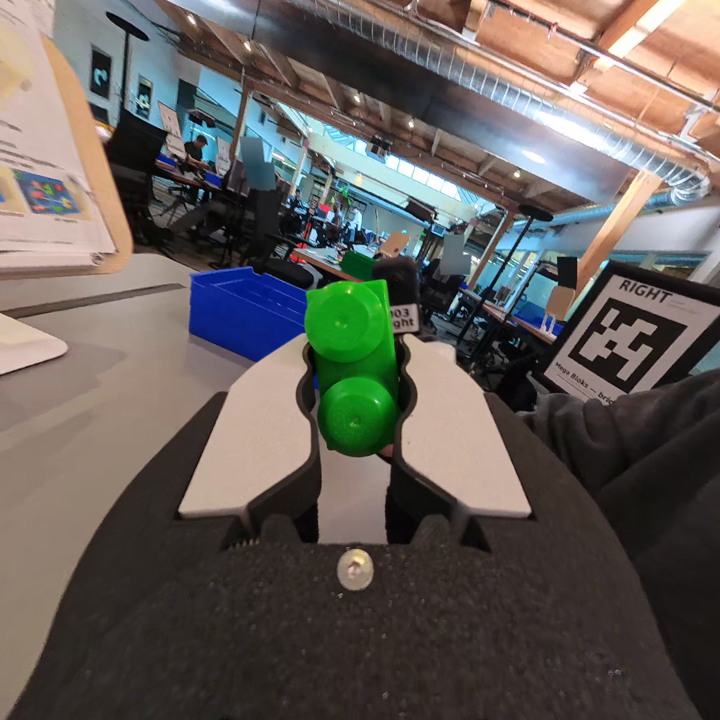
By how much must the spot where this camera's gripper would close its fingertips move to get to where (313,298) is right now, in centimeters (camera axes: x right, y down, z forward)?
(-1.6, -1.3, -3.4)

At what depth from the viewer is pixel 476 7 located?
2.722 metres

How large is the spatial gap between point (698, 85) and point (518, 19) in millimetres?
1824

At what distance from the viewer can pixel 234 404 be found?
8.8cm

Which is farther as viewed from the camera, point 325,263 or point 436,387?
point 325,263

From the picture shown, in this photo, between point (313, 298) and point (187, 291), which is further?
point (187, 291)

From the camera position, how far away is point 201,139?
456.8 cm

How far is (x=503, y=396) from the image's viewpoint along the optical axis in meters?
3.195

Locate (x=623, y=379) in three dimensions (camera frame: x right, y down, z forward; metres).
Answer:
(0.525, 0.038, 0.602)

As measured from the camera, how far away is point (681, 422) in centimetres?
34.8

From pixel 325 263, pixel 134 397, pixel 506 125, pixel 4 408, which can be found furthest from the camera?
pixel 506 125

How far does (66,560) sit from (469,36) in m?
4.603

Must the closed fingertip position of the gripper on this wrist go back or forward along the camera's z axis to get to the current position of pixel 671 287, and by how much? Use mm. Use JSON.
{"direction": "forward", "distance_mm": 413}

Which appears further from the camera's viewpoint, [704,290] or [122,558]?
[704,290]

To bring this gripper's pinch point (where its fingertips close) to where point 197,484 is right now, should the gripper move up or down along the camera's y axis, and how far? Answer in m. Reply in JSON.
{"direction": "down", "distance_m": 0.037}

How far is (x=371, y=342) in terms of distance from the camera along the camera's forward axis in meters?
0.104

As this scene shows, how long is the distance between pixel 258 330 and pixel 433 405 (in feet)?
1.476

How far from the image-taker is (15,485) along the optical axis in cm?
22.9

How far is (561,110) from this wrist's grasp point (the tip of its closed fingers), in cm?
418.8

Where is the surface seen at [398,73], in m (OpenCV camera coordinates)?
(0.438, -3.233, 3.411)

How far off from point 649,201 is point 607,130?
1393 mm

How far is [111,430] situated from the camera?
0.301 metres

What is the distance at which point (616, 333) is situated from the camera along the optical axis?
62.7 cm

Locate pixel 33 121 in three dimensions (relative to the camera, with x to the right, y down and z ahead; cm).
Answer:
(-30.7, -22.4, 28.5)

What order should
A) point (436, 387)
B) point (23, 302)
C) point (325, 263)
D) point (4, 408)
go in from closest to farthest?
point (436, 387) < point (4, 408) < point (23, 302) < point (325, 263)

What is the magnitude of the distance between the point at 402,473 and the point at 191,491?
0.152 feet

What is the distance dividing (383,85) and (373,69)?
17.7 centimetres
